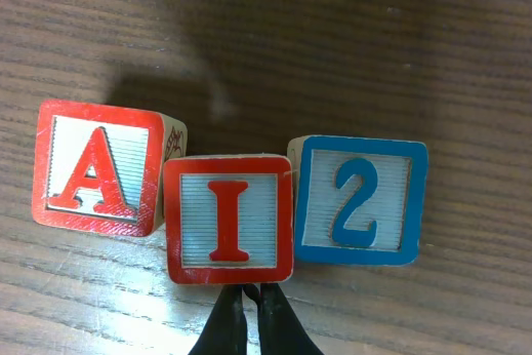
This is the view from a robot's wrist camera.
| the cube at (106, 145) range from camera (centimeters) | 8 |
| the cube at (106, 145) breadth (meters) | 0.03 |
